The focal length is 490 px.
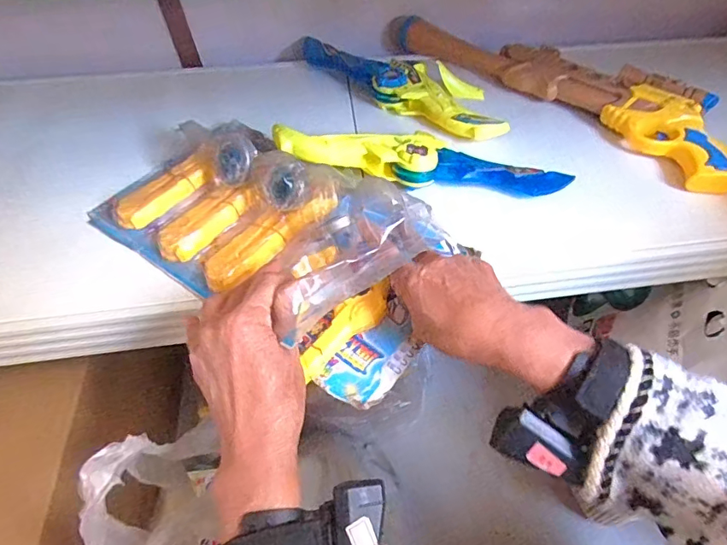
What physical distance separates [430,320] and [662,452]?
157 millimetres

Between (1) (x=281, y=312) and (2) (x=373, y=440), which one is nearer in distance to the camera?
(1) (x=281, y=312)

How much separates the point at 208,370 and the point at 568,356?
0.733 ft

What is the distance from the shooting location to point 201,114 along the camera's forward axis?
619 millimetres

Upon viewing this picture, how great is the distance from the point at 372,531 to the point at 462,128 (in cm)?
40.8

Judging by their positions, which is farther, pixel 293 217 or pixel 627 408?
pixel 293 217

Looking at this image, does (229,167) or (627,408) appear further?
(229,167)

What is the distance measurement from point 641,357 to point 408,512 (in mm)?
430

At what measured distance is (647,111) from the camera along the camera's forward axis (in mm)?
507

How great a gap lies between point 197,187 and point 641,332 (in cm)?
50.3

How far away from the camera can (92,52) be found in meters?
0.677

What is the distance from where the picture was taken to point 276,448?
29.1cm

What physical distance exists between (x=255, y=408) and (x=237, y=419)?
1.2 cm

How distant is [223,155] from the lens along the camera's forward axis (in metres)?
0.474

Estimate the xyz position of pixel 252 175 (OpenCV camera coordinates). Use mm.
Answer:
(-102, -91, 464)

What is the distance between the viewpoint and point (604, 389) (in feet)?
0.892

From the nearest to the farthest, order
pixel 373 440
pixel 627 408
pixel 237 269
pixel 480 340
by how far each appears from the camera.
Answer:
1. pixel 627 408
2. pixel 480 340
3. pixel 237 269
4. pixel 373 440

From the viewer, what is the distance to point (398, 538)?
0.595 meters

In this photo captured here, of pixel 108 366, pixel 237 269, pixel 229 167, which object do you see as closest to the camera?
pixel 237 269

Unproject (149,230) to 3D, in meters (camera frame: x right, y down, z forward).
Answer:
(-0.200, -0.040, 0.479)

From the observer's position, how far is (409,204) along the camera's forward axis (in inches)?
17.64

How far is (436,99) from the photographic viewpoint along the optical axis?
544 mm

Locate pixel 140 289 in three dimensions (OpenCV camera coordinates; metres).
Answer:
(-0.229, 0.017, 0.529)
